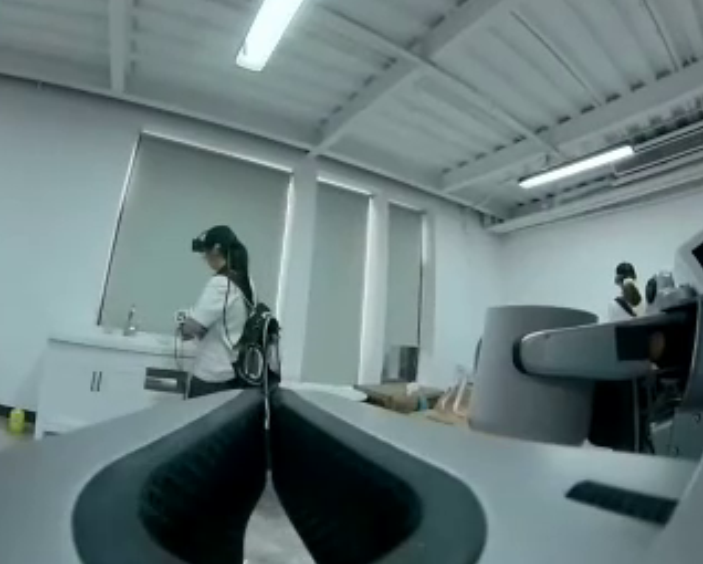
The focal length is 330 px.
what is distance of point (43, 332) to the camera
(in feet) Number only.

6.5

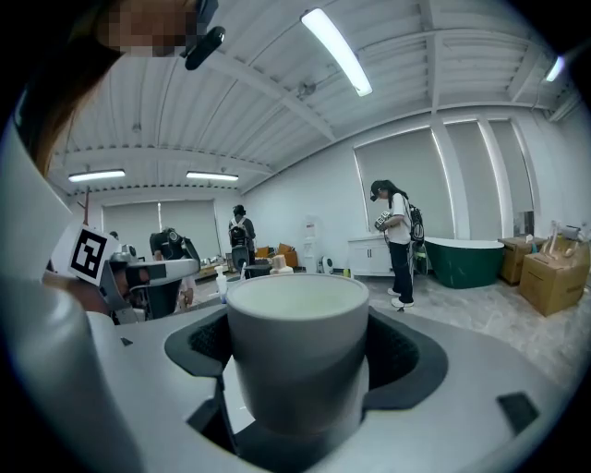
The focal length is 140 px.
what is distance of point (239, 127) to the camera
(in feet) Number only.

6.7

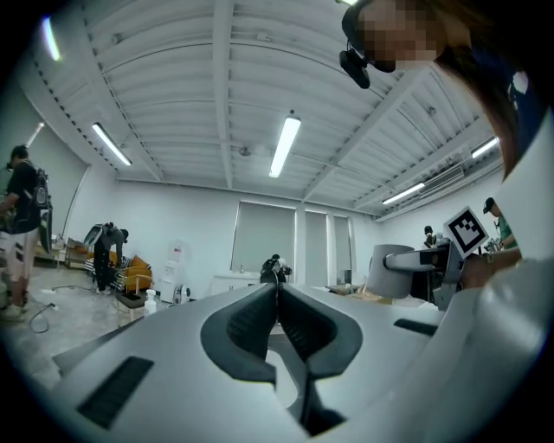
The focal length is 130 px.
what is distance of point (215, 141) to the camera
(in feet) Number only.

6.6

